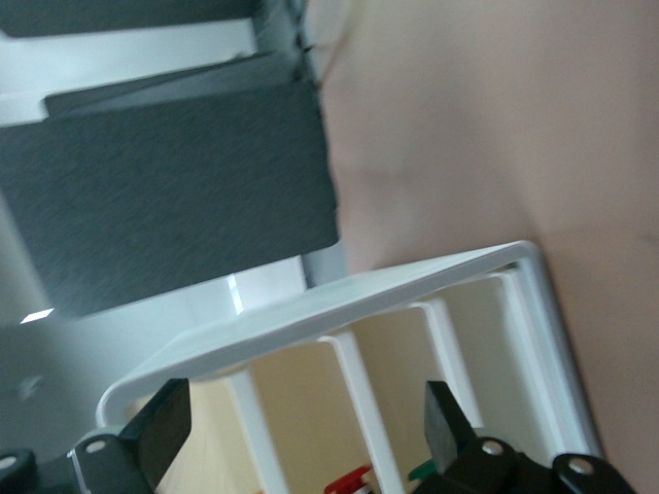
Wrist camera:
<question>How far into the scene is the spot at pixel 456,467, counting from the camera? No need to be exact. Write numbers in words.</question>
<answer>Nine centimetres.</answer>
<question>From where this photo was taken, how far away is the spot at pixel 143,434? No need to be exact. Write numbers in words.</question>
<answer>Twelve centimetres.</answer>
<question>Is the gap between the camera and the spot at pixel 250,377 smaller than 13 centimetres? Return a boolean.</question>
<answer>False</answer>
<question>More than 41 centimetres between the camera and the spot at pixel 529,305? Return a boolean.</question>
<answer>False</answer>
<question>From the camera, how far is the spot at pixel 538,304? No need to be exact. Write numbers in words.</question>
<answer>Twenty-eight centimetres.</answer>
